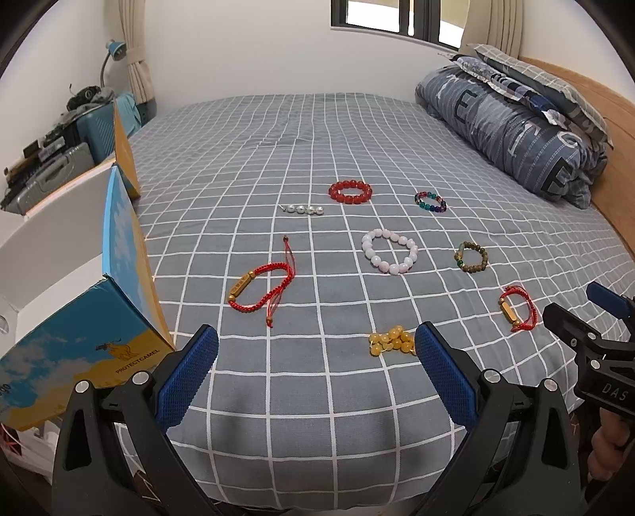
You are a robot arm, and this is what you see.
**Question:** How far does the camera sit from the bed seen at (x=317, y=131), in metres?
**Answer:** Roughly 0.715 metres.

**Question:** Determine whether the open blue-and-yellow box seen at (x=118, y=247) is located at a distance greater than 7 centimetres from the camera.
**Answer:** yes

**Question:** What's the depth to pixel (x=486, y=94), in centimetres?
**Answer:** Depth: 57.3 centimetres.

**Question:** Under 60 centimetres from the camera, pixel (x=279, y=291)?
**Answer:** yes

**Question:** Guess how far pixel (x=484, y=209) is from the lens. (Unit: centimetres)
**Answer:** Roughly 38.7 centimetres.

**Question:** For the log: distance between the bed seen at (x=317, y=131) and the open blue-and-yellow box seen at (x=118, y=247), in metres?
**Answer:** About 0.718 metres.

